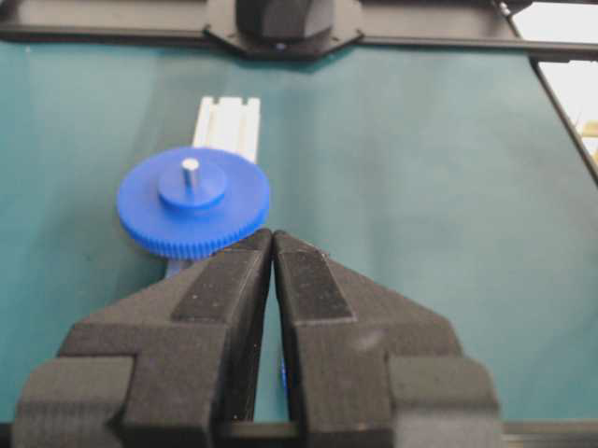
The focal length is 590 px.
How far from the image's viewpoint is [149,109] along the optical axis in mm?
712

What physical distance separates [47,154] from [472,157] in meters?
0.461

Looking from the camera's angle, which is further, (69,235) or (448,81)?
(448,81)

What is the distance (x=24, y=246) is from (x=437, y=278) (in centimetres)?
35.6

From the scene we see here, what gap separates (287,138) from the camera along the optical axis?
669mm

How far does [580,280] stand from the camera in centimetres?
50.7

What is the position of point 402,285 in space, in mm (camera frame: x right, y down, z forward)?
(94, 54, 491)

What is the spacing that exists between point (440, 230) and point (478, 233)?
0.035m

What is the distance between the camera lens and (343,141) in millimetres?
668

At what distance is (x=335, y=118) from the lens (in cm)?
71.1

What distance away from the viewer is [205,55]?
839mm

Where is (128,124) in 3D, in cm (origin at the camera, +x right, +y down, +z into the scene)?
(-18.4, -11.0, 68.5)

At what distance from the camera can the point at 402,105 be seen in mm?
740

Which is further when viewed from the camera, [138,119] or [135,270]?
[138,119]

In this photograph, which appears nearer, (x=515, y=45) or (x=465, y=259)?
(x=465, y=259)

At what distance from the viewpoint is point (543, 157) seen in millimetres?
657

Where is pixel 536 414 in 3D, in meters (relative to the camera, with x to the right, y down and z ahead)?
(0.166, 0.131, 0.396)

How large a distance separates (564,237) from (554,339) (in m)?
0.138

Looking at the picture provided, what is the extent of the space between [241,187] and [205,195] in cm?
3.7

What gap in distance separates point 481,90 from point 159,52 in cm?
44.9

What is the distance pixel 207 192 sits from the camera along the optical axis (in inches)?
17.84
